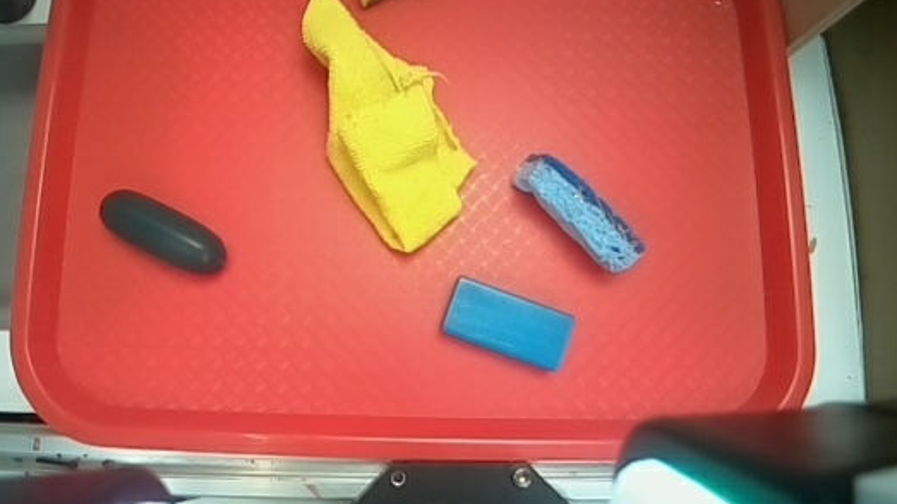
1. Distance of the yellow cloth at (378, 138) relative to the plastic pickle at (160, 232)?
118 millimetres
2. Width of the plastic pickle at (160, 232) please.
26 millimetres
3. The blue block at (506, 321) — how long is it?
62 millimetres
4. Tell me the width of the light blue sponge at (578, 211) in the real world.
24 millimetres
